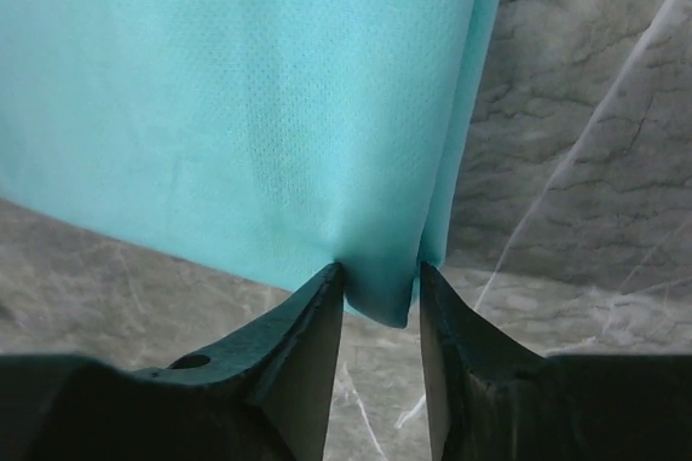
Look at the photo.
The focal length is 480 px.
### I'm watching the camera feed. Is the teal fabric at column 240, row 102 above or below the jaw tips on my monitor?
above

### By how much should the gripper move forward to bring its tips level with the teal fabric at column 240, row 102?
1.1 in

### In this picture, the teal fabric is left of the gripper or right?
left

